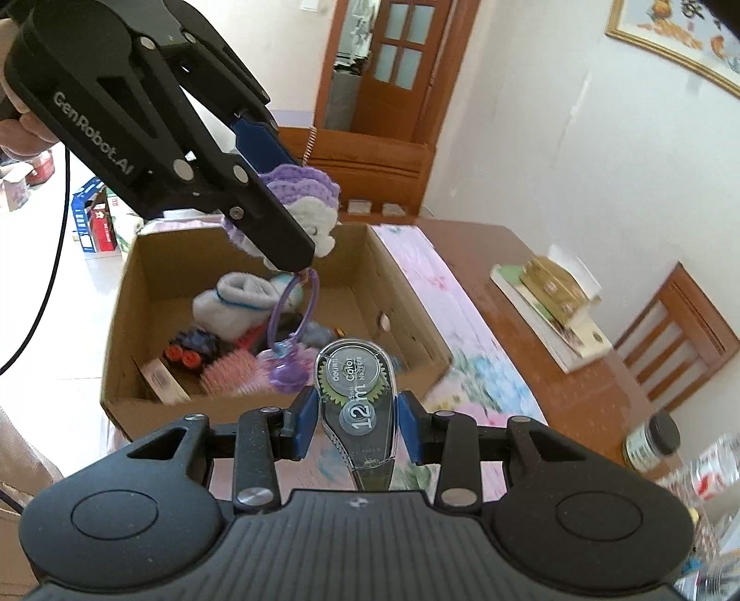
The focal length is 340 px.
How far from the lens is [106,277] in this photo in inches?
54.32

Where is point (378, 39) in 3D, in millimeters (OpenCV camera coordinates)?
(145, -2020, 1903)

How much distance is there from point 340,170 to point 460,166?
58.32 inches

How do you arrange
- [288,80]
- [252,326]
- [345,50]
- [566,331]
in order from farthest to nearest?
[345,50] → [288,80] → [566,331] → [252,326]

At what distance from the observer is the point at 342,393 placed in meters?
0.15

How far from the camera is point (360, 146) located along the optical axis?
687 mm

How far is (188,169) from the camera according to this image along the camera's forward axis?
83 mm

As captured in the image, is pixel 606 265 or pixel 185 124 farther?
pixel 606 265

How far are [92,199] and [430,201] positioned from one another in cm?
209.5

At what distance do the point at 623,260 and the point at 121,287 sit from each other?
146.1 centimetres

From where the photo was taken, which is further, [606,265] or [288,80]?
[288,80]

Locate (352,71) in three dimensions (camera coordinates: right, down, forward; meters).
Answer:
(-0.053, -2.046, 2.340)

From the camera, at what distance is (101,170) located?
6.7cm

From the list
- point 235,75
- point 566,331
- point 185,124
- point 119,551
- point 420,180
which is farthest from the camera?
point 420,180

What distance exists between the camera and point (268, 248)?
13.2cm

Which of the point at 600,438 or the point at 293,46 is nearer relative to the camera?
the point at 600,438

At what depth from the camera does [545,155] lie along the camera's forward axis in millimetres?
1290

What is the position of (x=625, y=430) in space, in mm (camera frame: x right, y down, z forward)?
(428, 181, 407)

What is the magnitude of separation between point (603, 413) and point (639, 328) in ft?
2.67

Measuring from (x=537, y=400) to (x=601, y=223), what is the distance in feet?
3.62

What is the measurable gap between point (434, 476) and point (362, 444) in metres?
0.23

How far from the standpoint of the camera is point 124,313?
0.27m

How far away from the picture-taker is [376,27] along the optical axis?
1859mm
